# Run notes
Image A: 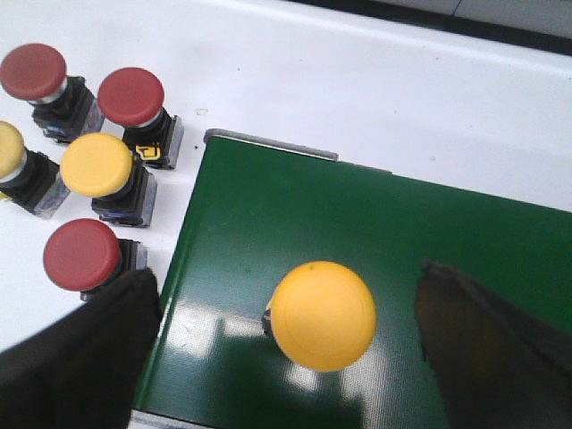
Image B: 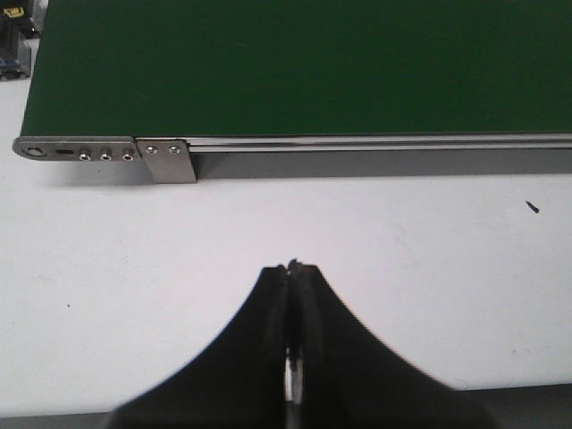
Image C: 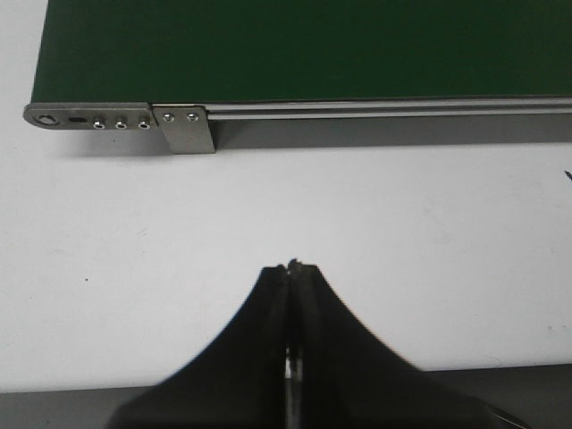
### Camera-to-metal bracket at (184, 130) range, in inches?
12.2 inches or so.

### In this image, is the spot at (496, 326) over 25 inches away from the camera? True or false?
False.

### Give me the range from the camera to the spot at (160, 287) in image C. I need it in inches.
Approximately 12.3 inches.

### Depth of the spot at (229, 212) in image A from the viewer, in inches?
Its depth is about 9.6 inches.

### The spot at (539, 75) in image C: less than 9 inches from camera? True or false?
False.

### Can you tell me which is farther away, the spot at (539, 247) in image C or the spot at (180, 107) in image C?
The spot at (539, 247) in image C is the farther one.

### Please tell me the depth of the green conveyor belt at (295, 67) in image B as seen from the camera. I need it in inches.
Roughly 12.9 inches.

